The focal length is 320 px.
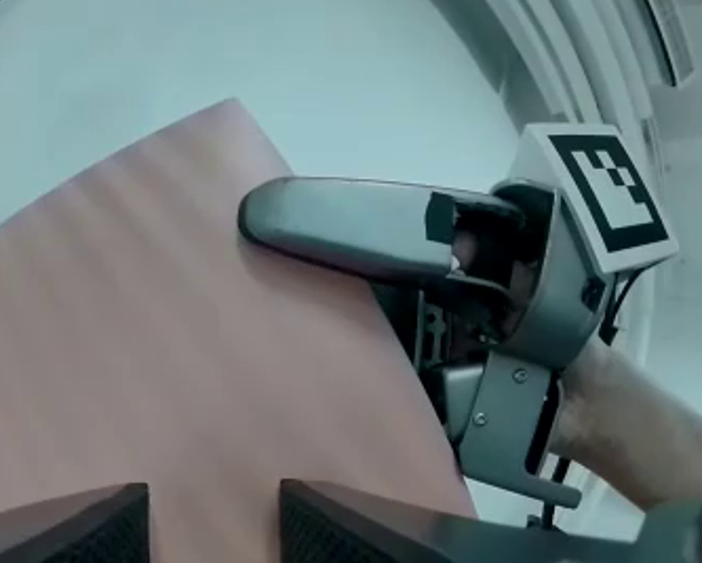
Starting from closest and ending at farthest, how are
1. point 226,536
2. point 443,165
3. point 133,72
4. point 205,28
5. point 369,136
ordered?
point 226,536, point 133,72, point 205,28, point 369,136, point 443,165

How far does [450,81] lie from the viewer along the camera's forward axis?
1.271 meters

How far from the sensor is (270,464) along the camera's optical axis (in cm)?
10.4

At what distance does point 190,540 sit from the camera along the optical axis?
8.3 centimetres

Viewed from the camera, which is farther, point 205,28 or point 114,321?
point 205,28

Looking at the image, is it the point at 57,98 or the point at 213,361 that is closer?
the point at 213,361

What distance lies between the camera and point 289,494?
7.1 centimetres

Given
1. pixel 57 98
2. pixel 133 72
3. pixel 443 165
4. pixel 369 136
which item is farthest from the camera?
pixel 443 165

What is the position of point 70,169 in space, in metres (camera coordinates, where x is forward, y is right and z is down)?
(0.449, -0.518, -0.247)

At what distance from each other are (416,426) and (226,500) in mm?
82

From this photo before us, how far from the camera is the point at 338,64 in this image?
0.890 m

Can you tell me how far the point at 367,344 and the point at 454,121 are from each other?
4.451 ft

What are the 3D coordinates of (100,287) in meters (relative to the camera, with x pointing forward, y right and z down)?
(0.107, -0.105, 0.000)

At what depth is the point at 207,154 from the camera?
140 mm

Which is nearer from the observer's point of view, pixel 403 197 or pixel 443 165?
pixel 403 197

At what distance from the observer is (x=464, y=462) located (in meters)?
0.134

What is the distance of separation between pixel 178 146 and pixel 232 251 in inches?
2.57

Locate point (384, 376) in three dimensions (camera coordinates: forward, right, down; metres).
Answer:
(0.132, 0.015, 0.038)

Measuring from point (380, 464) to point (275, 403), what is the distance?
0.167 ft

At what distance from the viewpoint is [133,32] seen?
1.691 ft

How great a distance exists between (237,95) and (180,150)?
27.02 inches

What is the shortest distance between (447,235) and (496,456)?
0.097 metres

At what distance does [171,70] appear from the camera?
57.9cm
